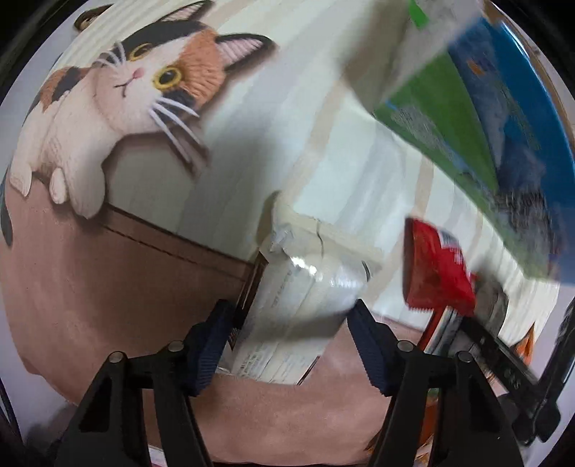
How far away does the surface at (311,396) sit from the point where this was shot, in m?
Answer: about 0.128m
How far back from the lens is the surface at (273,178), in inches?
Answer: about 3.9in
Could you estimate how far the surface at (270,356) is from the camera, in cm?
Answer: about 10.3cm
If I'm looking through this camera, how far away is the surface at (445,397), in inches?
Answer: about 1.9in
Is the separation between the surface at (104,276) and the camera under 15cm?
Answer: yes
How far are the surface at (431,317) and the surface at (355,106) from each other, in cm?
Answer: about 14.7cm
